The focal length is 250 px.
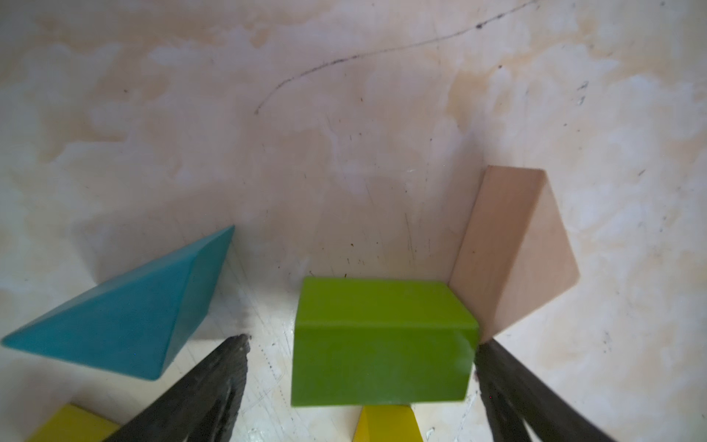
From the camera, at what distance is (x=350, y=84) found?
8.9 centimetres

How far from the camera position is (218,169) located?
89 millimetres

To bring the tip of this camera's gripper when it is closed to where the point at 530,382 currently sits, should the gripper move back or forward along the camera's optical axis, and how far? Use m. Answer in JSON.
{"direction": "back", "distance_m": 0.025}

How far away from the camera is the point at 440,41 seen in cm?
9.0

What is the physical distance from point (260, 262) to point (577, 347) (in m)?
0.161

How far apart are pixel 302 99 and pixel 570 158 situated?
0.371 ft

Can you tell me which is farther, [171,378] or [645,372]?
[645,372]

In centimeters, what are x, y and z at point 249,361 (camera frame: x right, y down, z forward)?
(-4.5, 6.0, 10.5)

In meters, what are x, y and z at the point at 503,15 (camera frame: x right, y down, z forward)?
(0.054, -0.068, 0.091)

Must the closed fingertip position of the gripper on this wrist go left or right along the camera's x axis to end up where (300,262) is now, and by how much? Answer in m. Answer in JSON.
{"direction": "left", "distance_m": 0.022}

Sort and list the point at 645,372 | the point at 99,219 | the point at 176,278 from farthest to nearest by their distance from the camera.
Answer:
the point at 645,372, the point at 99,219, the point at 176,278

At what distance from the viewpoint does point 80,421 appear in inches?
3.86

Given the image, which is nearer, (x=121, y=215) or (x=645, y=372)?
(x=121, y=215)

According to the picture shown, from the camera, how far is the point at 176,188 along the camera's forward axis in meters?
0.088

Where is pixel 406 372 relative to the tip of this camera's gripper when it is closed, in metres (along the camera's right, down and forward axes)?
(0.016, -0.001, -0.015)

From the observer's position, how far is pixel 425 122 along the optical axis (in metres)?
0.095

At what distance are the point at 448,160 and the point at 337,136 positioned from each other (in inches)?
1.77

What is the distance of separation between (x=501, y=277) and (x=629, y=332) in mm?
113

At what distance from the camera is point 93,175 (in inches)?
3.33

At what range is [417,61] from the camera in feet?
0.296

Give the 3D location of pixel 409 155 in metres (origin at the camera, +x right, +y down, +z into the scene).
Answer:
(0.021, -0.021, 0.096)

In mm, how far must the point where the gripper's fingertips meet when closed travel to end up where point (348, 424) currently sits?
51

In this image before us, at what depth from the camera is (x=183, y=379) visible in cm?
7.2

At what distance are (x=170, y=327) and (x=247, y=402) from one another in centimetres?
6.4

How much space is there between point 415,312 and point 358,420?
73 millimetres

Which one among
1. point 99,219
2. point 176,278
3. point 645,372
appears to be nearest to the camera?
point 176,278
